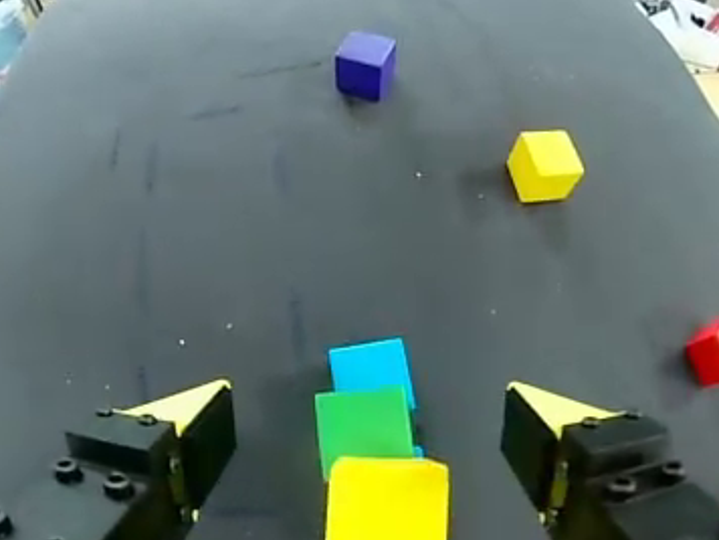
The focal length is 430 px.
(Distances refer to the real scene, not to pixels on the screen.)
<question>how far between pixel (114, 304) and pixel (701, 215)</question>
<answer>Close to 38.7 centimeters.</answer>
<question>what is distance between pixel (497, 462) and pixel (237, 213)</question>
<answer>It's about 18.8 centimeters.</answer>
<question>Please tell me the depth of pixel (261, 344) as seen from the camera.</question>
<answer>Approximately 20.3 centimeters.</answer>
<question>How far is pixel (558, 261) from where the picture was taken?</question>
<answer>21.9 centimeters, roughly.</answer>
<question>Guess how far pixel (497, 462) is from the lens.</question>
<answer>Maybe 18.1 centimeters.</answer>
